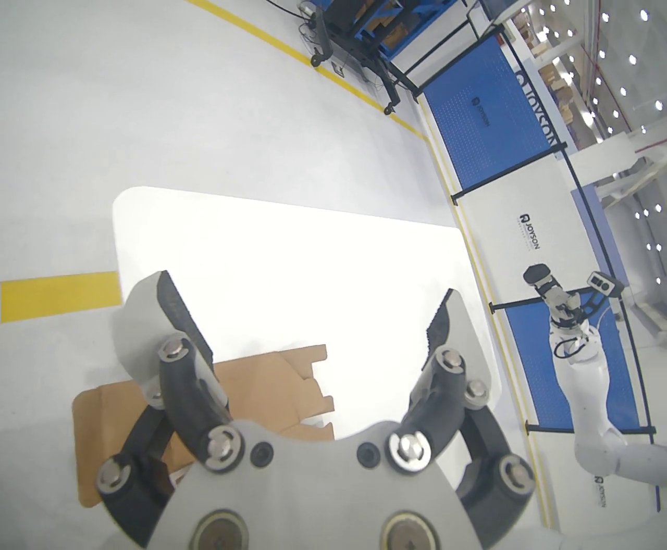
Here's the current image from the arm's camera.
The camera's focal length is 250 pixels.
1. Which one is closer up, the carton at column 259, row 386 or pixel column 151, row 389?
pixel column 151, row 389
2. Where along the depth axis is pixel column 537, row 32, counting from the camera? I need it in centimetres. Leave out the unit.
253.9
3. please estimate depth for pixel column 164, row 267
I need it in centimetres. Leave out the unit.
22.3
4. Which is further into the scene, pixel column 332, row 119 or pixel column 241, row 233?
pixel column 332, row 119
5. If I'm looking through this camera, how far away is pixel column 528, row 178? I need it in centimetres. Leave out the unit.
253.8
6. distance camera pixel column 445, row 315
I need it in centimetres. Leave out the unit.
10.6
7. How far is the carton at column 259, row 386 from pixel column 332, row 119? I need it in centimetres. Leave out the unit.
191.5
